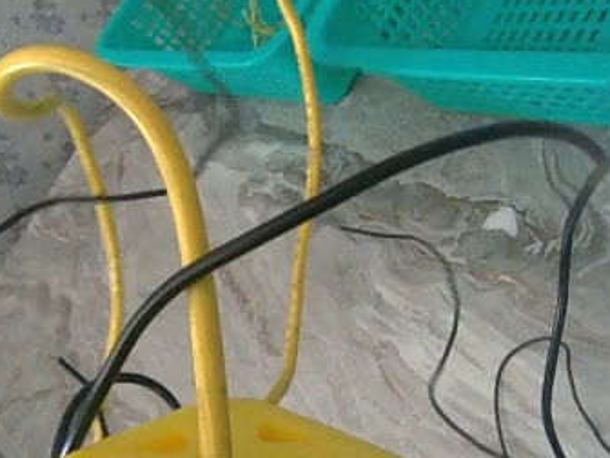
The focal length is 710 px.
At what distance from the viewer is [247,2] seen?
710mm

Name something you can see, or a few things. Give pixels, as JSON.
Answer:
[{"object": "black cable", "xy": [353, 184]}, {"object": "yellow cable", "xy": [204, 340]}]

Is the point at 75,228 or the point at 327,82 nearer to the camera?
the point at 327,82

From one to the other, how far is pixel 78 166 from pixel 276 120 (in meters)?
0.277

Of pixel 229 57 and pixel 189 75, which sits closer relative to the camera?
pixel 229 57

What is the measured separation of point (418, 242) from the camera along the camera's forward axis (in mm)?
454

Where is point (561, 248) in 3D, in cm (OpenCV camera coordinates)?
(13.5, 0.9, 39.9)

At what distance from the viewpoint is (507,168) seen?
1.450ft

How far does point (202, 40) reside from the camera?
2.247 feet

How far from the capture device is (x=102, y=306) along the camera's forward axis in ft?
1.998

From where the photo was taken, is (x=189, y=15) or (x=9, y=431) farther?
(x=189, y=15)

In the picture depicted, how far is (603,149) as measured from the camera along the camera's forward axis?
41.3 centimetres

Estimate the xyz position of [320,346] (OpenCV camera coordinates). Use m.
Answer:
(0.008, 0.073, 0.457)

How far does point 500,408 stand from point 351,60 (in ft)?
0.655

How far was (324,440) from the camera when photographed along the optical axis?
0.266 ft

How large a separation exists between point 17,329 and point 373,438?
0.412 m

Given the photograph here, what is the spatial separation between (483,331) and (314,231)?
0.148 metres

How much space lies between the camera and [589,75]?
312mm
